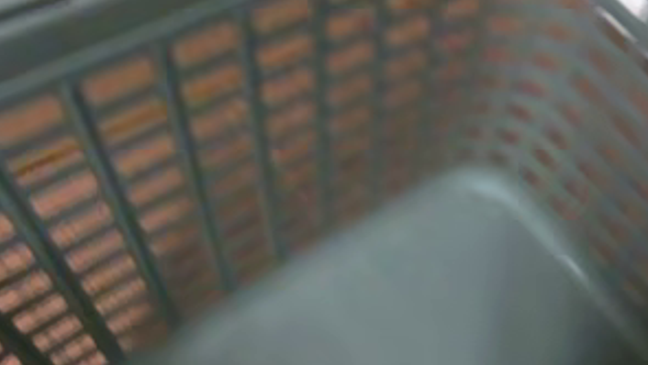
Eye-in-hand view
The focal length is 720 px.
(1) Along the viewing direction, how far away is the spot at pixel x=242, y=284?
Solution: 46.4 cm
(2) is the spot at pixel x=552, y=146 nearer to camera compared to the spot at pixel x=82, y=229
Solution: No
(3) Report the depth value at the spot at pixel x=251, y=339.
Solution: 46.2 cm
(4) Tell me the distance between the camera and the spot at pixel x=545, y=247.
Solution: 50.3 cm
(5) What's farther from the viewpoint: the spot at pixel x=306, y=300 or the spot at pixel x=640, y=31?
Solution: The spot at pixel x=306, y=300
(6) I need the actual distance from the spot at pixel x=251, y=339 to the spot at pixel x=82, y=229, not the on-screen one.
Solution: 15.4 cm
